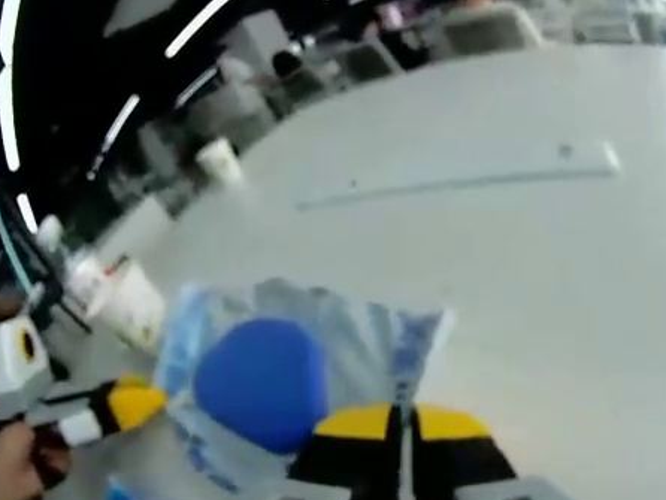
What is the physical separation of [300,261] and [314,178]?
16.2 centimetres

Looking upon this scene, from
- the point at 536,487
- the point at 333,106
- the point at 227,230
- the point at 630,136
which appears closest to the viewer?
the point at 536,487

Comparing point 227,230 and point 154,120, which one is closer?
point 227,230

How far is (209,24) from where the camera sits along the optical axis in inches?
142.23

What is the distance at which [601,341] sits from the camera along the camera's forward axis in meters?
0.094

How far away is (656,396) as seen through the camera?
6.2 cm

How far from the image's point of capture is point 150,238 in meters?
1.708

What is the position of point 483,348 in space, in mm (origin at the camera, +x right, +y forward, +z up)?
(66, 125, -45)

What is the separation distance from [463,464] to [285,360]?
0.116 meters

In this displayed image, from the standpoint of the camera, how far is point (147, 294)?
0.233 m

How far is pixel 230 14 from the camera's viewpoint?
3.565 metres

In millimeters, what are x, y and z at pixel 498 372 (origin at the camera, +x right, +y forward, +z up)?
(68, 113, -52)

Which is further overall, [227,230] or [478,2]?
[478,2]

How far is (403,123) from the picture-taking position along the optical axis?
39.5 centimetres

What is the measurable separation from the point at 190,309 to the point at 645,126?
1.414ft

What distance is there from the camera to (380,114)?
1.588ft

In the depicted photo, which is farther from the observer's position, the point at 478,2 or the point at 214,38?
the point at 214,38

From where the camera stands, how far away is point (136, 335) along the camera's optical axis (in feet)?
0.741

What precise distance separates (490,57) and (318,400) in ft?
2.382

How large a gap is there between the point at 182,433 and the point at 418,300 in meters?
0.176

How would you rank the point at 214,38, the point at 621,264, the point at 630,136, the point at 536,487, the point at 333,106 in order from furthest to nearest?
1. the point at 214,38
2. the point at 333,106
3. the point at 630,136
4. the point at 621,264
5. the point at 536,487

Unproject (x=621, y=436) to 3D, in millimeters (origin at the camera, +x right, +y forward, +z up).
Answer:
(100, 63, -69)

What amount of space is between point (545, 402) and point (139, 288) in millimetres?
279
